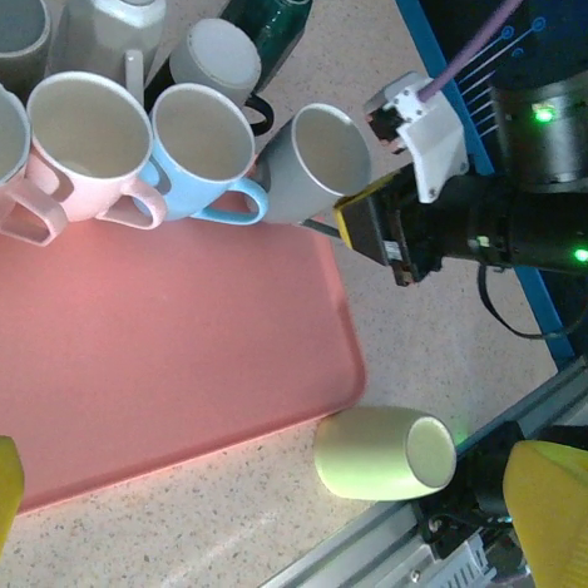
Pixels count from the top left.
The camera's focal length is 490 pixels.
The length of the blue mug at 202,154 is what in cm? about 11.4 cm
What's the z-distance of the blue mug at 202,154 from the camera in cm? about 38.3 cm
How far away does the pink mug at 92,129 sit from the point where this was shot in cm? about 34.9 cm
